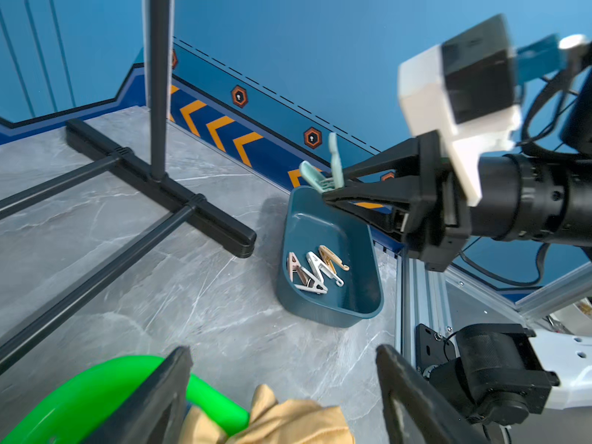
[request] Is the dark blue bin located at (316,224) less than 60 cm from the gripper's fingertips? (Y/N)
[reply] Y
